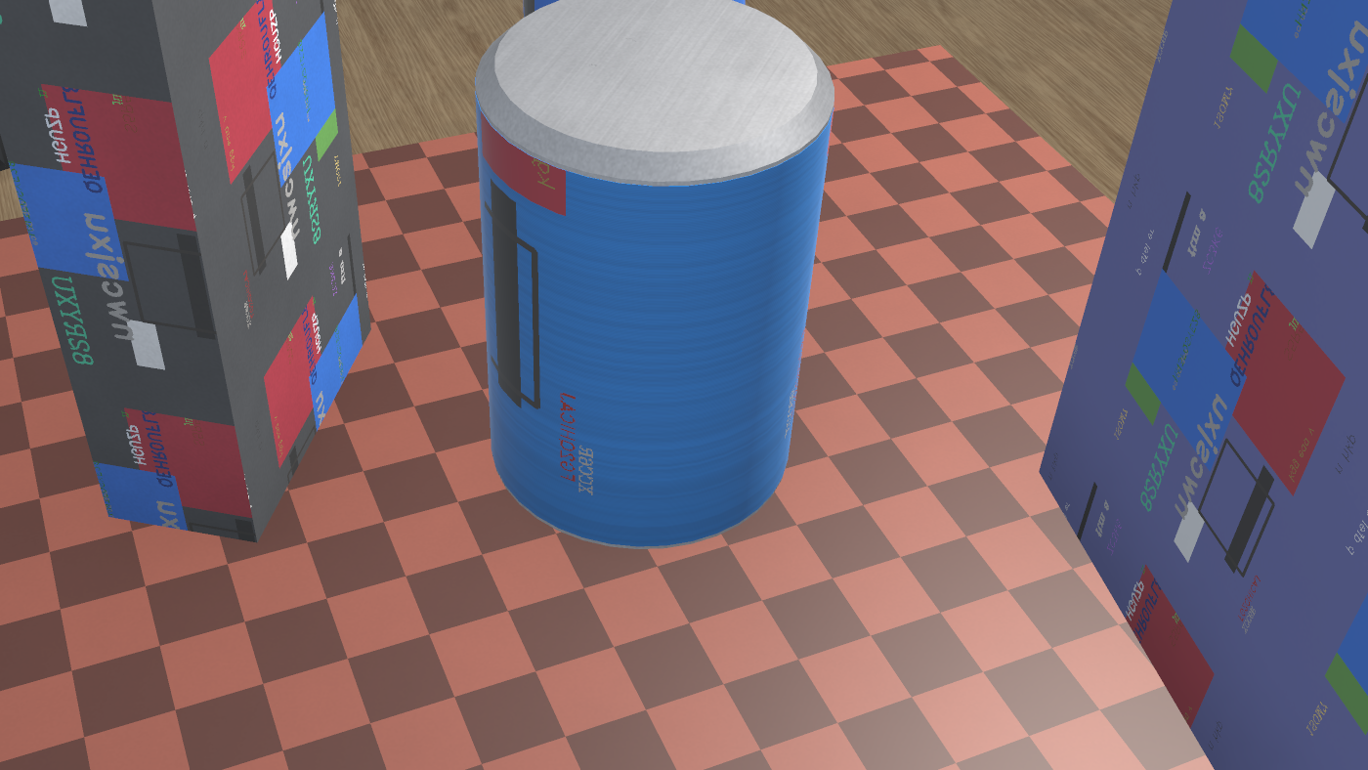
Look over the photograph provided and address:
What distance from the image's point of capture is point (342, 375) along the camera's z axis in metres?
0.400

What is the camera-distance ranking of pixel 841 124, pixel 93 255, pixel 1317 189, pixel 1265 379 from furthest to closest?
pixel 841 124 → pixel 93 255 → pixel 1265 379 → pixel 1317 189

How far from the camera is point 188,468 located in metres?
0.345

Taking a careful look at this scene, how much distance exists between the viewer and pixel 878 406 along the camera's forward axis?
1.331 feet

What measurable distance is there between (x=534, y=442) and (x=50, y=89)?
0.124 metres

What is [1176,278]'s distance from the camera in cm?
31.4

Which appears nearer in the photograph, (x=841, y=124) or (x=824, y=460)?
(x=824, y=460)

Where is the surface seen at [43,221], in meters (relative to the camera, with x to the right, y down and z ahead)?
(-0.126, -0.032, 0.305)

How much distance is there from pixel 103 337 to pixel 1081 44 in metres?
2.175

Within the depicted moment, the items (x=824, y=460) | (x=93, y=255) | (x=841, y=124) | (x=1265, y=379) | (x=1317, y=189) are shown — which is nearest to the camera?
(x=1317, y=189)

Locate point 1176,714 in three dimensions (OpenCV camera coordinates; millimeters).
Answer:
(107, 72, 335)

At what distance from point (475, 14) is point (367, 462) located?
2007mm

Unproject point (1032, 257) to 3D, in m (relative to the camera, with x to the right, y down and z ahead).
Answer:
(0.104, -0.038, 0.459)

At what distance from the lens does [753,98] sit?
0.308 meters

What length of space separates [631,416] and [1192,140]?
12.7 cm

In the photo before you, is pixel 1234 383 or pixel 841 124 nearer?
pixel 1234 383

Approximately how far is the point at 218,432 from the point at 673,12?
0.134 m

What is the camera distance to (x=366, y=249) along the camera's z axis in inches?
17.55

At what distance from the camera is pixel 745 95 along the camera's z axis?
308 mm

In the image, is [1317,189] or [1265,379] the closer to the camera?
[1317,189]

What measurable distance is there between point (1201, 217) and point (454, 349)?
199 millimetres

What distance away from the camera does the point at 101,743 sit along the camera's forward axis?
316mm

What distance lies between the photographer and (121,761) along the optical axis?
1.027 feet
